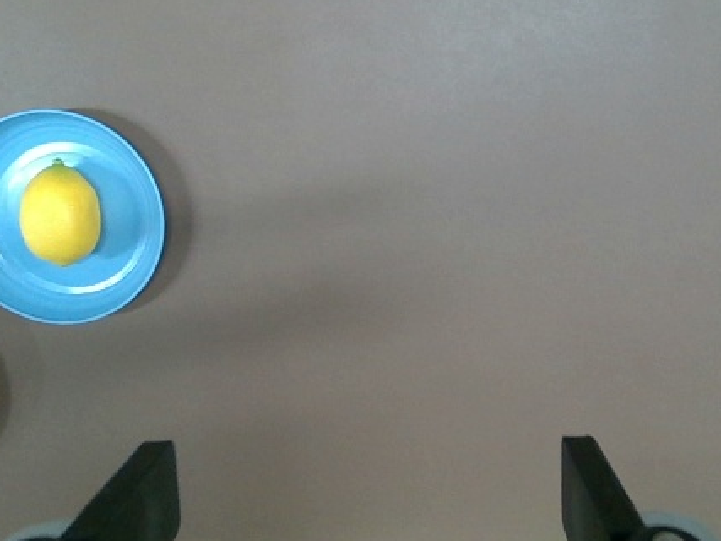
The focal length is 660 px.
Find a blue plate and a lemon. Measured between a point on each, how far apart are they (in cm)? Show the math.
Blue plate: at (14, 147), depth ≈ 58.5 cm
Lemon: at (59, 202), depth ≈ 54.5 cm
Difference in the image plane ≈ 8.0 cm
Depth difference = 58.5 - 54.5 = 4.0 cm
Total distance = sqrt(difference in the image plane^2 + depth difference^2) = sqrt(8.0^2 + 4.0^2) = 8.9 cm
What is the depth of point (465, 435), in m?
0.650
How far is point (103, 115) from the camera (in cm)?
59.4
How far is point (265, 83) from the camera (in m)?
0.590
